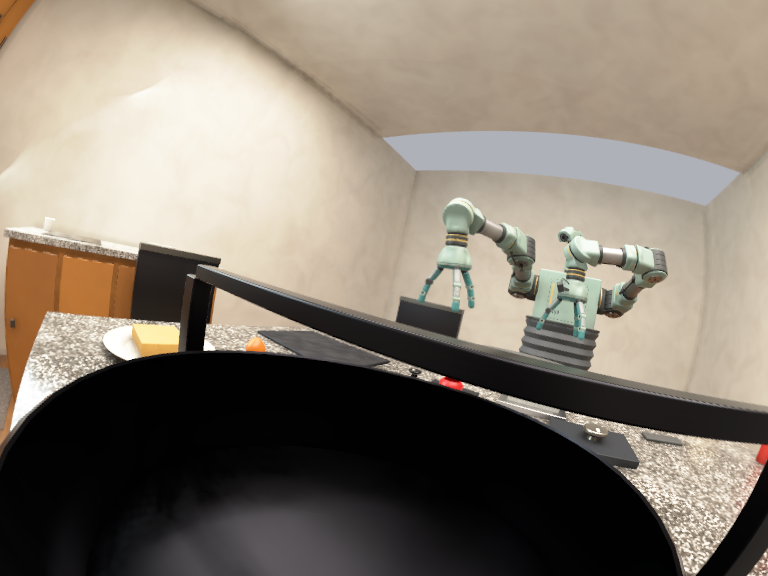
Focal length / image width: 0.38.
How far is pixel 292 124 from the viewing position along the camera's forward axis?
2.517 m

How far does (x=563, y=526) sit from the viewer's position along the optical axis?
163 mm

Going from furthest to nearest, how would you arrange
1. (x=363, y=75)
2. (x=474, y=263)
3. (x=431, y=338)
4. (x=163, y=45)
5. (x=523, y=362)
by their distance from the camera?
(x=474, y=263) → (x=363, y=75) → (x=163, y=45) → (x=431, y=338) → (x=523, y=362)

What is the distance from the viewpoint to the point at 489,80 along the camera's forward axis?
202.6 cm

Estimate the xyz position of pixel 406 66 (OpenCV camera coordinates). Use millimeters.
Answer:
(205, -2016, 2113)

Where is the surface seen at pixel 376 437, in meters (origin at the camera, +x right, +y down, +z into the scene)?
(-0.010, 0.192, 0.341)

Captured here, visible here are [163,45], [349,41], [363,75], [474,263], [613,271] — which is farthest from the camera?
[474,263]

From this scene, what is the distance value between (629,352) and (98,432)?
427.5 cm

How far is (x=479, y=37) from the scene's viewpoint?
5.081 feet

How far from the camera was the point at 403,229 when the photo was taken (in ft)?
15.315

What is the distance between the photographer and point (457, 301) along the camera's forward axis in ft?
2.209

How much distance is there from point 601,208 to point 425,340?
14.067 feet

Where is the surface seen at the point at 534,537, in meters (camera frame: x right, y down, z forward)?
(0.150, 0.249, 0.186)

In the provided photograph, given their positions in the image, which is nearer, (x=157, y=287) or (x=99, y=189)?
(x=157, y=287)

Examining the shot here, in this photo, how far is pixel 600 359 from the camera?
2.920 metres

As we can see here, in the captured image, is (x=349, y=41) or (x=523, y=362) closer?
(x=523, y=362)

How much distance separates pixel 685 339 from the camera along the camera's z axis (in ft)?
7.410

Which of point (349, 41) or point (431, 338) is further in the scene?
point (349, 41)

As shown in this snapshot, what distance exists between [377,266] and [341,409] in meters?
3.933

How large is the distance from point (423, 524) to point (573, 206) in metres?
4.209

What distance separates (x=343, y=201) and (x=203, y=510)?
136.54 inches

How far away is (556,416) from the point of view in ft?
1.875

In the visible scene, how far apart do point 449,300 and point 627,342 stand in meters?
2.605
